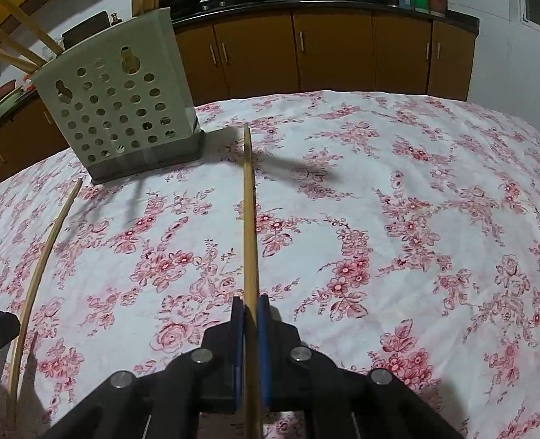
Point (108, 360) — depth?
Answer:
About 11.1 cm
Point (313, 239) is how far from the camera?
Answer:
About 15.8 cm
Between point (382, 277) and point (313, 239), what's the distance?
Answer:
About 4.8 cm
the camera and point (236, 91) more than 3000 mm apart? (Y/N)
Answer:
N
